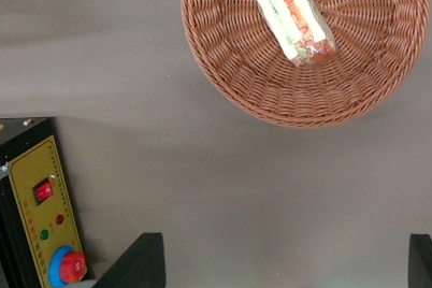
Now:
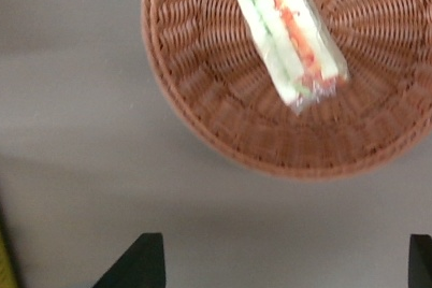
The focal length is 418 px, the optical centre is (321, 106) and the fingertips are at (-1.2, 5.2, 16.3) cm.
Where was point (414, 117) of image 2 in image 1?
[385, 77]
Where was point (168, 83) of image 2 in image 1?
[200, 52]
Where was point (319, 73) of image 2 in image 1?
[312, 38]
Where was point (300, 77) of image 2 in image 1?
[298, 41]
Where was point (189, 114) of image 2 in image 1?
[216, 76]
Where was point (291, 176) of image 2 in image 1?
[293, 125]
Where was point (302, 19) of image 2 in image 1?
[299, 1]
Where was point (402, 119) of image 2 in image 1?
[377, 79]
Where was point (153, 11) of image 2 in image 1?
out of view
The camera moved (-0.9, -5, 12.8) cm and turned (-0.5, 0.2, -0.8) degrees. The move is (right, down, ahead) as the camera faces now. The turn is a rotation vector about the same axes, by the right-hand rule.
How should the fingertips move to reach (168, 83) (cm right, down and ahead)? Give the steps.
Match in image 1: (200, 52)
Lens distortion: small
Corrected for the turn = (200, 52) rotated by (0.5, -0.2, 0.8) degrees = (199, 47)
Shift in y = 47 − 83 = -36 px
Pixels from centre = 47 − 106 = -59 px
Depth = (focal length × move down − pixels from centre × move ahead) / shift = (418 × (-5) − (-59) × 12.8) / (-36) = (-2090 − (-755.2)) / (-36) = -1334.8 / (-36) = 37.1 cm
Right of the camera = (x − centre x) × depth / focal length = (168 − 321) × 37.1 / 418 = -13.6 cm
Down from the camera = (y − centre y) × depth / focal length = (83 − 106) × 37.1 / 418 = -2.0 cm
Offset = (right, down, depth) − fingertips = (-13.6, -2.0, 37.1) − (-1.2, 5.2, 16.3) = (-12.4, -7.2, 20.8) cm
Between the fingers? no
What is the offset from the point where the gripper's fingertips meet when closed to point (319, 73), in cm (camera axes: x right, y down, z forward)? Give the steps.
Match in image 1: (312, 38)
Lens distortion: small
Corrected for the turn = (312, 38) rotated by (0.5, -0.2, 0.8) degrees = (312, 34)
Shift in y = 34 − 73 = -39 px
Pixels from centre = 34 − 106 = -72 px
Depth = (focal length × move down − pixels from centre × move ahead) / shift = (418 × (-5) − (-72) × 12.8) / (-39) = (-2090 − (-921.6)) / (-39) = -1168.4 / (-39) = 30.0 cm
Right of the camera = (x − centre x) × depth / focal length = (319 − 321) × 30.0 / 418 = -0.1 cm
Down from the camera = (y − centre y) × depth / focal length = (73 − 106) × 30.0 / 418 = -2.4 cm
Offset = (right, down, depth) − fingertips = (-0.1, -2.4, 30.0) − (-1.2, 5.2, 16.3) = (1.1, -7.6, 13.7) cm
Between the fingers? no
